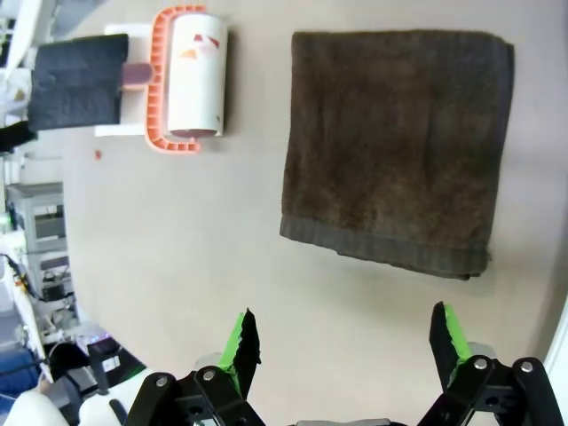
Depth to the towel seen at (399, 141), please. ~19.1 centimeters
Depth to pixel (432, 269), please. ~18.8 centimeters
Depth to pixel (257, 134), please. ~26.4 centimeters
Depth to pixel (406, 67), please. ~18.1 centimeters
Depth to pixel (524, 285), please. ~16.3 centimeters
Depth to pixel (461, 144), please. ~17.0 centimeters
